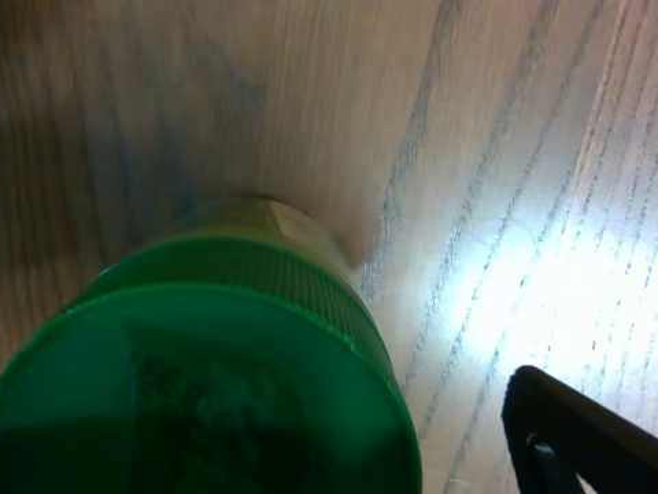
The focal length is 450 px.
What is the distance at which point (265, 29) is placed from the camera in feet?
0.415

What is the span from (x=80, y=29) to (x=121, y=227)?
0.191ft

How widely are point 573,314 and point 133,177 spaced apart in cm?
15.0

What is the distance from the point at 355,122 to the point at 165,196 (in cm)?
6.3

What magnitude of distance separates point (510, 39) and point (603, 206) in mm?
61

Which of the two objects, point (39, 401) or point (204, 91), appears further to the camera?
point (204, 91)

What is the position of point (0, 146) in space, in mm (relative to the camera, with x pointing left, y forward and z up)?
(100, 126, 31)

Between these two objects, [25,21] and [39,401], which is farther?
[25,21]

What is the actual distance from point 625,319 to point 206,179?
5.77 inches

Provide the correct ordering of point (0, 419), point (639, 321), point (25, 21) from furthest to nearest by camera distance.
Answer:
point (639, 321), point (25, 21), point (0, 419)

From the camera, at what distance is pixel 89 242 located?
13.5 cm

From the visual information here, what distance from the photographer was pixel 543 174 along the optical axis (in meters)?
0.144

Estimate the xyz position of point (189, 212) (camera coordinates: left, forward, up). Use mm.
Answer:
(44, 136, 11)

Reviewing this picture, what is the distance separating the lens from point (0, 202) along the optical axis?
0.130 metres

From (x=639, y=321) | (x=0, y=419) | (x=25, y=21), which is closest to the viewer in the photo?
(x=0, y=419)

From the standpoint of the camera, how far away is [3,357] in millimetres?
141

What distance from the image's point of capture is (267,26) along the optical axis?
0.415 ft

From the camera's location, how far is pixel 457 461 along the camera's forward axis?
0.165 m

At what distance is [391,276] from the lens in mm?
147

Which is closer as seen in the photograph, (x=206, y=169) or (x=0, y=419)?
(x=0, y=419)

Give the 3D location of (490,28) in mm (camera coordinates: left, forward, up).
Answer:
(-47, 133, 64)

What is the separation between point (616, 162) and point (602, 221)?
19 mm

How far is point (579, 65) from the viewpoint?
0.450 ft
